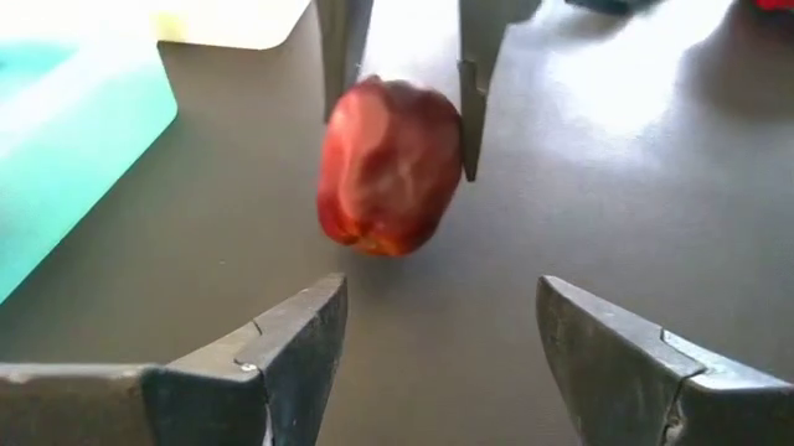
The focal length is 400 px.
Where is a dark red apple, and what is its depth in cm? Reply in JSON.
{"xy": [392, 162], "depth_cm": 14.9}
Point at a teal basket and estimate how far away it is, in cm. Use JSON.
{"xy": [87, 94], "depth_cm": 19.6}
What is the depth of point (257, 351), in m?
0.066
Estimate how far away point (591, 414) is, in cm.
7.9
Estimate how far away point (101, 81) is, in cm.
20.1
